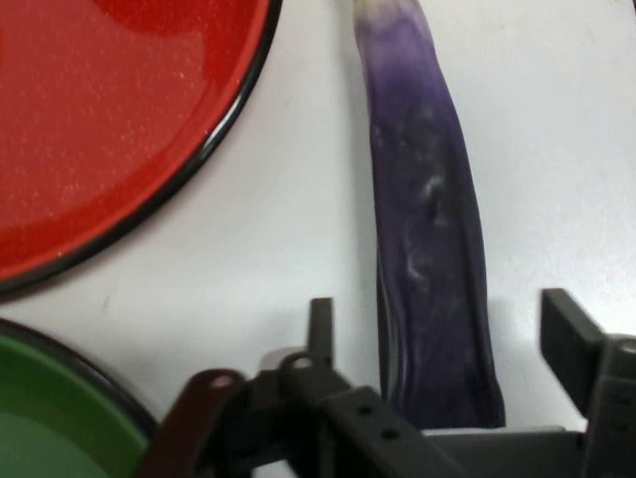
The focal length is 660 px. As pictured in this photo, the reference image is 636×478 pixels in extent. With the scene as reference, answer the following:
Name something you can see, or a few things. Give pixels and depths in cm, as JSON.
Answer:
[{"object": "eggplant", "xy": [423, 204], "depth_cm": 20.5}, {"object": "green plate", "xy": [32, 436], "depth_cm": 22.4}]

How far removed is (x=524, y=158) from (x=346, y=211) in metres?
0.066

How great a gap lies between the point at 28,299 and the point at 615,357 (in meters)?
0.201

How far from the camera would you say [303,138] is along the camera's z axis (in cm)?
24.9

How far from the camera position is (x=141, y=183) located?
24.3 cm

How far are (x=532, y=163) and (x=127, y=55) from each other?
0.519 ft

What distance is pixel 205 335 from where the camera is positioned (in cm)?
23.8

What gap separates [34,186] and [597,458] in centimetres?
22.2

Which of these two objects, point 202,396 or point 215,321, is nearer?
point 202,396

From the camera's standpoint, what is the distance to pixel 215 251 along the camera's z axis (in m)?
0.244

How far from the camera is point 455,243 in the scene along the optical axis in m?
0.205

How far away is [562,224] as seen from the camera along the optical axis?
0.233 metres

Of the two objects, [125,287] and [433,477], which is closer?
[433,477]

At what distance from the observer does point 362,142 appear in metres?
0.247

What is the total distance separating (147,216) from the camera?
224 mm

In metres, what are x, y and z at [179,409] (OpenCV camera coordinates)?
(-0.026, 0.032, 0.127)

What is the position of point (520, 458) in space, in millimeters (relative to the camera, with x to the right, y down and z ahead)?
(33, 36, 109)

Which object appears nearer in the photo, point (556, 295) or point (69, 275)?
point (556, 295)
